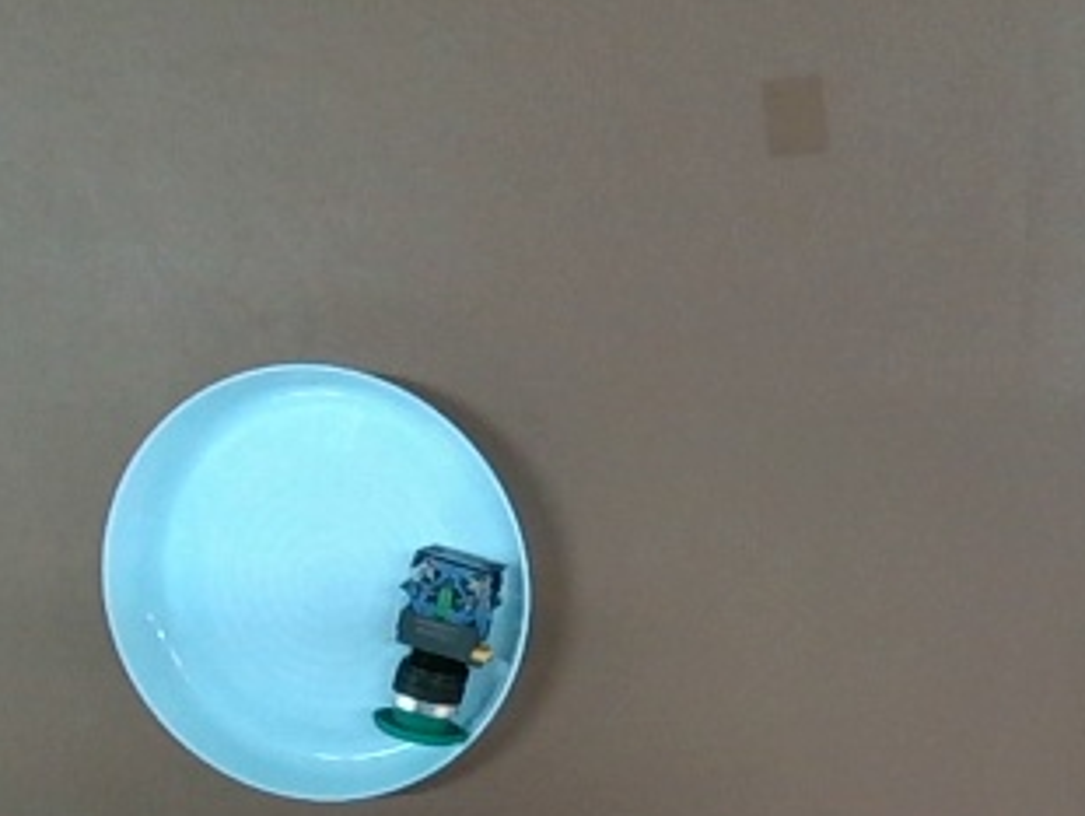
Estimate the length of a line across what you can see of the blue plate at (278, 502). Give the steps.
True span ≈ 18.3 cm
Opposite edges: (224, 767), (410, 394)
Span in the image = √((410 − 224)² + (767 − 394)²) = 417 px
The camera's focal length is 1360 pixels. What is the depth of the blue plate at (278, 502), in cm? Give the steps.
Distance = focal length × true span ÷ span in the image = 1360 × 18.3 ÷ 417 = 59.7 cm
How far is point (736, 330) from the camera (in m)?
0.545
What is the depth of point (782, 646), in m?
0.565
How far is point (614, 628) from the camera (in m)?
0.570
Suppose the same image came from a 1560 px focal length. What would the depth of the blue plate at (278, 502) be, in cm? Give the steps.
Distance = focal length × true span ÷ span in the image = 1560 × 18.3 ÷ 417 = 68.5 cm
